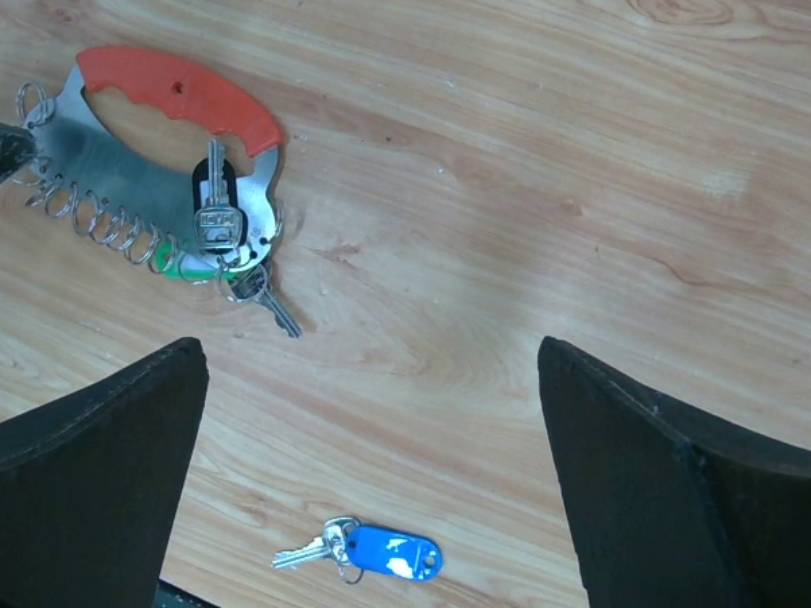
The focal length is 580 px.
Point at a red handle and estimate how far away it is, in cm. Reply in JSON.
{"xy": [162, 81], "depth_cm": 29.1}
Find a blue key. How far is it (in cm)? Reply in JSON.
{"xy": [392, 553], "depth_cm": 28.8}
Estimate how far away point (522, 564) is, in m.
0.282
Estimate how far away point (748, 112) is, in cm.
25.3
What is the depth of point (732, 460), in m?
0.069
